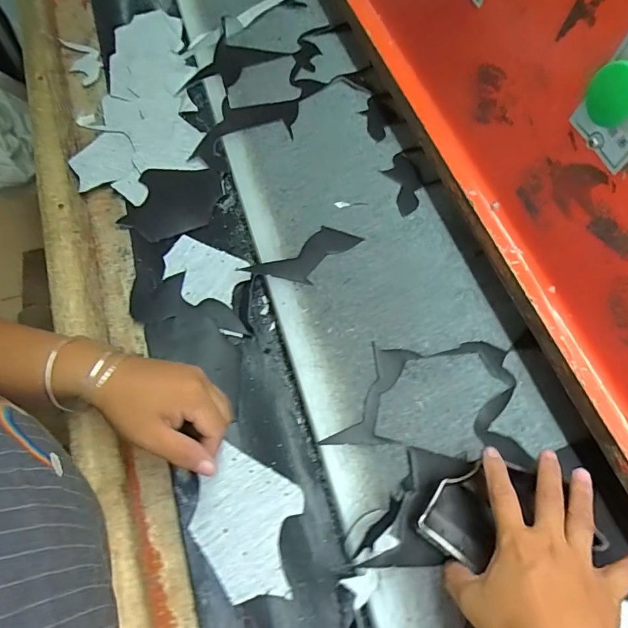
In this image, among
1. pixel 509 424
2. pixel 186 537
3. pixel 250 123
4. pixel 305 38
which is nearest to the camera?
pixel 186 537

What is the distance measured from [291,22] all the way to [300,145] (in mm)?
237

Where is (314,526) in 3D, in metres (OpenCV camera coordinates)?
(0.000, 0.208, 0.430)

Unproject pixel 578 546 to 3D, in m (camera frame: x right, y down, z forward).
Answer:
(0.196, 0.172, 0.329)

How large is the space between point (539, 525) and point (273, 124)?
0.54m

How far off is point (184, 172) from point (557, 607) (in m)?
0.58

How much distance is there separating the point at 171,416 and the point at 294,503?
6.54 inches

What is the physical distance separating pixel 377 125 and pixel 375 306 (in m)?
0.27

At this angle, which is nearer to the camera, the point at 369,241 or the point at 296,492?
the point at 296,492

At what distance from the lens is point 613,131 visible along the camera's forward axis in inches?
12.70

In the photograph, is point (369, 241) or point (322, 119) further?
point (322, 119)

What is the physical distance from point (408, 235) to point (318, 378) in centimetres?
21.2

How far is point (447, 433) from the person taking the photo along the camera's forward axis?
0.44 metres

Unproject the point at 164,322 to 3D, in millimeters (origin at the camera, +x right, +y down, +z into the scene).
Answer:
(-167, 9, 488)

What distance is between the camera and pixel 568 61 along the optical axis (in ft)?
1.12

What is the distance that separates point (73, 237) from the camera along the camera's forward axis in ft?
1.59

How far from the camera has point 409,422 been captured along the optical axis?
1.456 ft

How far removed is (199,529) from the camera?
403 mm

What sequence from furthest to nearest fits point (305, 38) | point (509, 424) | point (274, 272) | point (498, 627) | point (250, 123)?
point (305, 38) > point (250, 123) > point (274, 272) > point (509, 424) > point (498, 627)

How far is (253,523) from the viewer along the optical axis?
41.8cm

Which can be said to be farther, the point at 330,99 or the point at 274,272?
the point at 330,99

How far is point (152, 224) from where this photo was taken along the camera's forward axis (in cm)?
54.4

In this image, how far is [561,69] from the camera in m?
0.35
